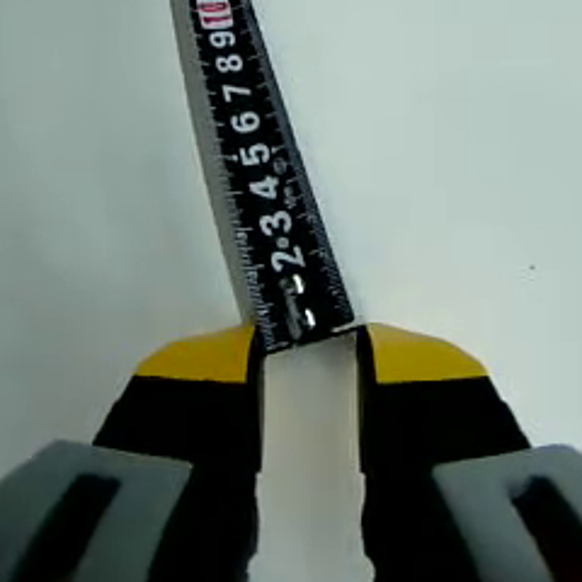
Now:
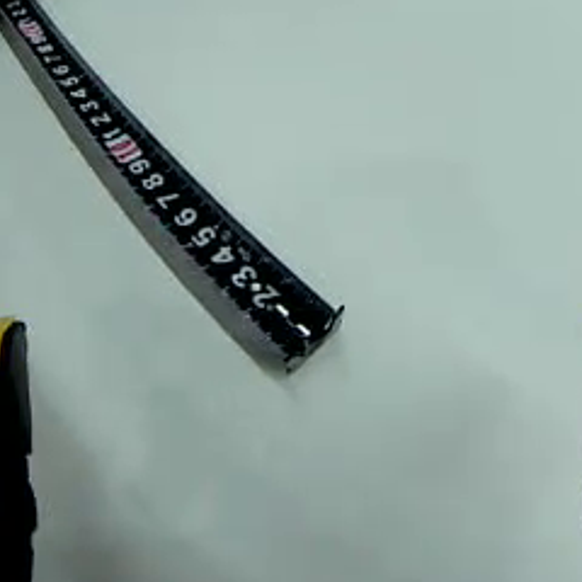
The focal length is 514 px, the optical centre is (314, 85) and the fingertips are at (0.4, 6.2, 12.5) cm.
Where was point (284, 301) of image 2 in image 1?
[304, 276]
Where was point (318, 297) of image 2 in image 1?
[344, 290]
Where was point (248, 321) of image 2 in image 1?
[252, 279]
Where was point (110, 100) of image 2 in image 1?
out of view
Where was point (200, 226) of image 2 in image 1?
[255, 140]
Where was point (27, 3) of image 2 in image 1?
out of view
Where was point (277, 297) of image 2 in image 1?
[300, 266]
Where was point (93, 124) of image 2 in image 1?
out of view
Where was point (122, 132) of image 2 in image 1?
out of view
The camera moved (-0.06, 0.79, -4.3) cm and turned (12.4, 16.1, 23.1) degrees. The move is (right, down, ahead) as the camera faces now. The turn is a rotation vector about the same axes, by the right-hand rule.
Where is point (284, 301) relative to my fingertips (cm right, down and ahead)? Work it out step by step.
In image 1: (304, 276)
Lens distortion: noticeable, but triangulation still works here
Without the rotation = (304, 276) rotated by (-12.4, -16.1, -23.1) degrees = (262, 438)
Parallax in y = 438 − 301 = 137 px
Pixels from centre = 438 − 85 = 353 px
Depth = (focal length × move down − pixels from centre × move ahead) ÷ parallax = (514 × 0.79 − 353 × (-4.3)) ÷ 137 = (406.06 − (-1517.9)) ÷ 137 = 1923.96 ÷ 137 = 14.0 cm
Right of the camera ≈ -0.9 cm
Down from the camera ≈ 6.3 cm
From the fingertips = (right, down, depth) − fingertips = (-0.9, 6.3, 14.0) − (0.4, 6.2, 12.5) = (-1.3, 0.1, 1.5) cm
Between the fingers? no
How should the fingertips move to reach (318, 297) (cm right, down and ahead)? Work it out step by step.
In image 1: (344, 290)
Lens distortion: noticeable, but triangulation still works here
Without the rotation = (344, 290) rotated by (-12.4, -16.1, -23.1) degrees = (309, 428)
Parallax in y = 428 − 297 = 131 px
Pixels from centre = 428 − 85 = 343 px
Depth = (focal length × move down − pixels from centre × move ahead) ÷ parallax = (514 × 0.79 − 343 × (-4.3)) ÷ 131 = (406.06 − (-1474.9)) ÷ 131 = 1880.96 ÷ 131 = 14.4 cm
Right of the camera ≈ 0.1 cm
Down from the camera ≈ 6.3 cm
From the fingertips = (right, down, depth) − fingertips = (0.1, 6.3, 14.4) − (0.4, 6.2, 12.5) = (-0.3, 0.1, 1.9) cm
Between the fingers? no
